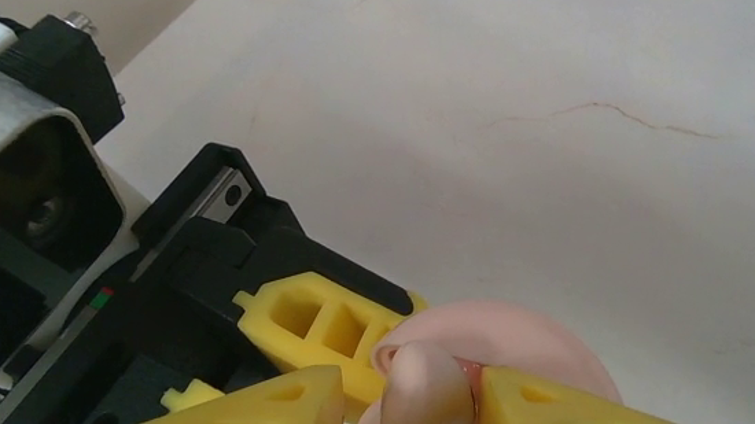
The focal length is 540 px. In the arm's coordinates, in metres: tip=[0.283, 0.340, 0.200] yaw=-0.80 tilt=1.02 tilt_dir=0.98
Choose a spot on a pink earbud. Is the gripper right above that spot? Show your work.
Pink earbud: pixel (424, 398)
Going straight down, the gripper lands at: (412, 392)
Error right in the image ≈ 0.004 m
Error up in the image ≈ -0.002 m
Image right, in the arm's axes = (cos(yaw), sin(yaw)) = (cos(-0.80), sin(-0.80)) = (0.697, -0.717)
Image up, in the arm's axes = (-sin(yaw), cos(yaw)) = (0.717, 0.697)
Move = error right · image right + error up · image up = 0.004 · (0.697, -0.717) + (-0.002) · (0.717, 0.697) = (0.001, -0.004) m
Target = tip + move = (0.283, 0.340) + (0.001, -0.004) = (0.284, 0.336) m
Distance to move = √(0.001² + (-0.004)²) = 0.004 m
Lined up (within 0.02 m)? 0.004 < 0.02, so yes
